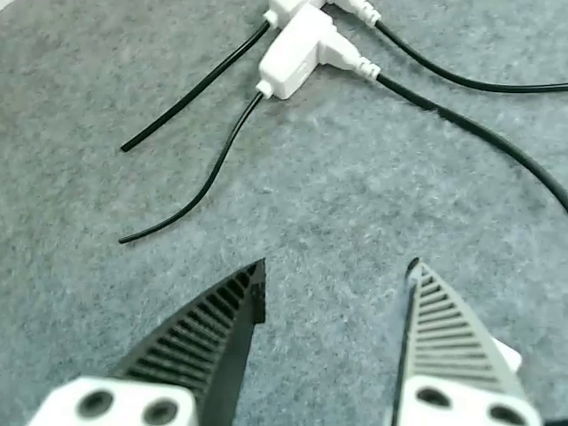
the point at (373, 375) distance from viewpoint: 0.198 metres.
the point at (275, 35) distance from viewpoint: 0.257 metres.
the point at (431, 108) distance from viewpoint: 0.224 metres.
